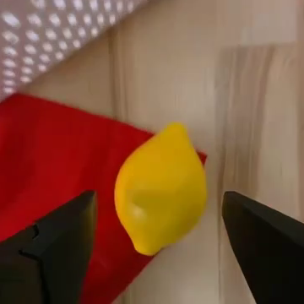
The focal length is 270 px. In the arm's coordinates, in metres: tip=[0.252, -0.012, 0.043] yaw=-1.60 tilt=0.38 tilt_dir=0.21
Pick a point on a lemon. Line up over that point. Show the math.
Lemon: at (160, 200)
Spot straight below the gripper: (161, 198)
Gap right in the picture ≈ -0.001 m
Gap up in the picture ≈ -0.001 m
Picture right, in the arm's axes = (cos(yaw), sin(yaw)) = (cos(-1.60), sin(-1.60)) = (-0.029, -1.000)
Picture up, in the arm's axes = (-sin(yaw), cos(yaw)) = (1.000, -0.029)
Move = gap right × picture right + gap up × picture up = -0.001 × (-0.029, -1.000) + (-0.001) × (1.000, -0.029) = (-0.001, 0.001) m
Target = tip + move = (0.252, -0.012) + (-0.001, 0.001) = (0.251, -0.011) m
Distance to move = √((-0.001)² + 0.001²) = 0.001 m
Lined up to begin with (within 0.02 m)? 0.001 < 0.02, so yes
